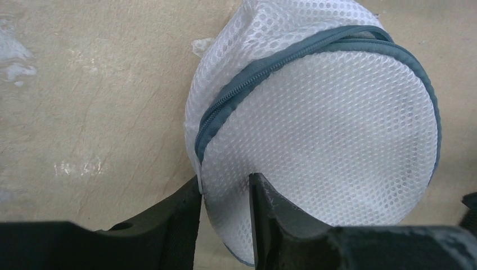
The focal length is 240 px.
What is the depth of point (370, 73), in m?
0.126
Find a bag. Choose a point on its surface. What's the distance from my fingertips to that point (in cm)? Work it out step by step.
Where the fingertips would meet: at (229, 178), depth ≈ 14.8 cm
Bag: at (312, 112), depth ≈ 13.2 cm
Ahead = object depth − fingertip depth = 13.2 − 14.8 = -1.6 cm
Right of the fingertips ≈ 4.6 cm
Down from the fingertips ≈ -3.9 cm
Total distance = √(ahead² + right² + down²) = √((-1.6)² + 4.6² + (-3.9)²) = 6.2 cm
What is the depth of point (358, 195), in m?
0.167
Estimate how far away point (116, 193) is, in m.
0.163
